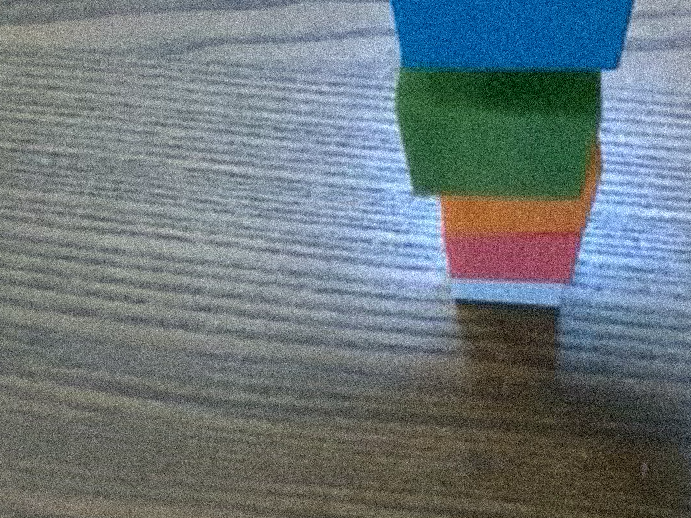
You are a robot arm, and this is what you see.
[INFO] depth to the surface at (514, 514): 19 cm.
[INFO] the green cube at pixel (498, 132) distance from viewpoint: 11 cm.
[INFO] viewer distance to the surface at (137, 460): 21 cm.
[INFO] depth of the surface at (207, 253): 22 cm.
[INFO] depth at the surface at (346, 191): 22 cm.
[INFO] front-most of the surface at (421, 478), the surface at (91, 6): The surface at (421, 478).
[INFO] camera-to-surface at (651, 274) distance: 20 cm.
